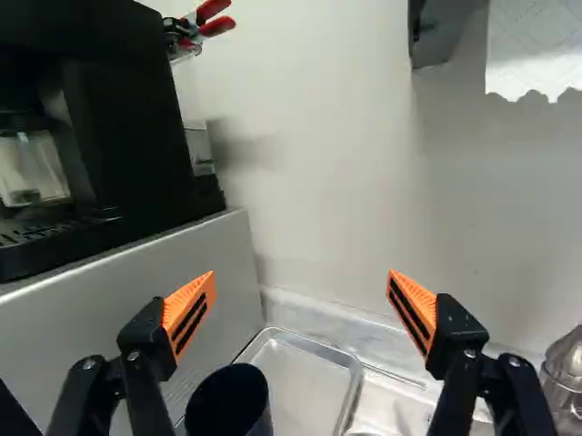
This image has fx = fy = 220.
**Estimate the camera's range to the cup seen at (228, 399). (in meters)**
It's 0.275 meters away.

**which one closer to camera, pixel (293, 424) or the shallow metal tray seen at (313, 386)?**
Pixel (293, 424), by the look of it.

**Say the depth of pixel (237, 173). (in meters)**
I'd estimate 0.501 meters.

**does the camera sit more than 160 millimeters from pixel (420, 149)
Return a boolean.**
true

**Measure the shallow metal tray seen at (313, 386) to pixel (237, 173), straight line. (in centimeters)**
It comes to 46.2 centimeters.

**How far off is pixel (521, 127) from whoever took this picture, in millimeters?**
Roughly 265 millimeters from the viewpoint.

